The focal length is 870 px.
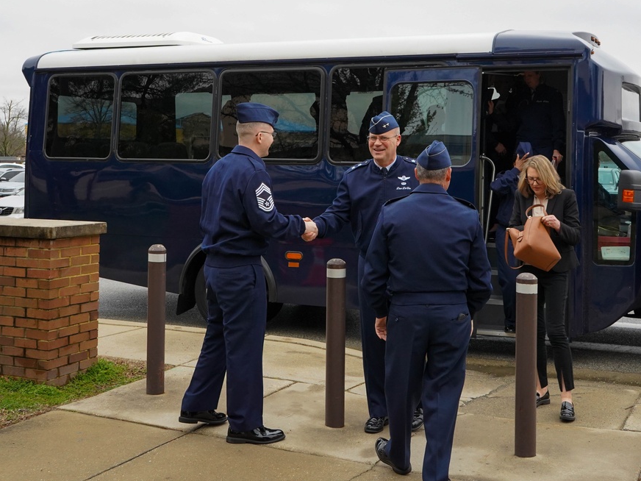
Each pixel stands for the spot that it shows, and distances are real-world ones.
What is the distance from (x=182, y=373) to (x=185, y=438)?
1661 millimetres

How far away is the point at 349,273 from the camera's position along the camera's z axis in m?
8.48

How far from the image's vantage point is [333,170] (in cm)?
857

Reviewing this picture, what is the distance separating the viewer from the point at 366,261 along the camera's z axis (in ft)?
14.7

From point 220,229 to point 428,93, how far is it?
3.68 m

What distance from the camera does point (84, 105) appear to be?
9.80 meters

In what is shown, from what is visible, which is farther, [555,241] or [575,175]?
[575,175]

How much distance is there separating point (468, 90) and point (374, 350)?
11.2 feet

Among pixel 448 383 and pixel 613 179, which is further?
pixel 613 179

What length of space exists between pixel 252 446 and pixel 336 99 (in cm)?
437

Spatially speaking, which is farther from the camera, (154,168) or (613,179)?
(154,168)

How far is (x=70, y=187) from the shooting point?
32.2 ft

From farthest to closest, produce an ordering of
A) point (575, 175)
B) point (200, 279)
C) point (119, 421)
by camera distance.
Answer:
point (200, 279)
point (575, 175)
point (119, 421)

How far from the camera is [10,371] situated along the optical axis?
6.23 meters

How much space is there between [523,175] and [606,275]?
2024 mm

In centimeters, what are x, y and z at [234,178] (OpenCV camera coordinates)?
(-49, -36, 500)

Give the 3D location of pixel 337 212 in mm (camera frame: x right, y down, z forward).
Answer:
(105, -180, 5538)

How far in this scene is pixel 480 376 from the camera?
292 inches

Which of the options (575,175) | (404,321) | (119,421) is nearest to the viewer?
(404,321)

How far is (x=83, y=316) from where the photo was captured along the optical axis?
639cm

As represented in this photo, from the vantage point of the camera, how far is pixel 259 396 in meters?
5.18

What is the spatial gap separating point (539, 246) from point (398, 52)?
311 centimetres

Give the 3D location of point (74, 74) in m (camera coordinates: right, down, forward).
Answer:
(-2.76, -1.86, 9.84)
